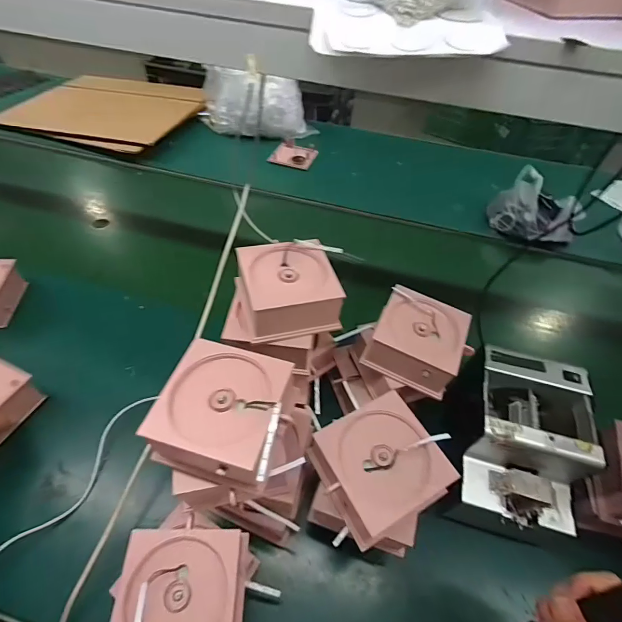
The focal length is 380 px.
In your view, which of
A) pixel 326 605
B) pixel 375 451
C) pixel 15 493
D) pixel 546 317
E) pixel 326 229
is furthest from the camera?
pixel 326 229

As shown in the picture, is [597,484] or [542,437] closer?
[542,437]

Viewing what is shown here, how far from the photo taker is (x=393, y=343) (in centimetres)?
45.8

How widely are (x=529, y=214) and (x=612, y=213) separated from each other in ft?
0.942

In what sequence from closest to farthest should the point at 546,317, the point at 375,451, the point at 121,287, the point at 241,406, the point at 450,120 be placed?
the point at 241,406 → the point at 375,451 → the point at 121,287 → the point at 546,317 → the point at 450,120

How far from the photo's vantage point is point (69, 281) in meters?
0.638

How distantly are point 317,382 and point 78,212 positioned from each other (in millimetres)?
1093

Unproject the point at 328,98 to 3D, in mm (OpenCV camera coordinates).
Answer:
(51, -630, 1127)

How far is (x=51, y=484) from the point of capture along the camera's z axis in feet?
1.820

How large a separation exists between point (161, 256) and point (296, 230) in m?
0.419

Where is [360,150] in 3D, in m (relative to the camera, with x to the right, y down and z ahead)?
(0.128, -0.415, 0.984)

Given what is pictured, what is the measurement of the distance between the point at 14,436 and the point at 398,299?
22.66 inches

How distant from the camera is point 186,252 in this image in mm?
791

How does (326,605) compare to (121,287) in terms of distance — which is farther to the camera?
(121,287)

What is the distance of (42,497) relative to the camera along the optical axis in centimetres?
54.2

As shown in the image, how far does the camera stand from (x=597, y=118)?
0.347 m

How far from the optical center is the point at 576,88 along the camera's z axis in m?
0.357

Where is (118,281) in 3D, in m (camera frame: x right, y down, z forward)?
(-0.348, -0.054, 0.687)

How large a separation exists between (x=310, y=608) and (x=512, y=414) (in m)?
0.324

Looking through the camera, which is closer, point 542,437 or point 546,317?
point 542,437

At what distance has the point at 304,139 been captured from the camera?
1054mm

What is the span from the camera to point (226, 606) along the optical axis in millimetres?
335

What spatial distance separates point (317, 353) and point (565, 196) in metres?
0.705
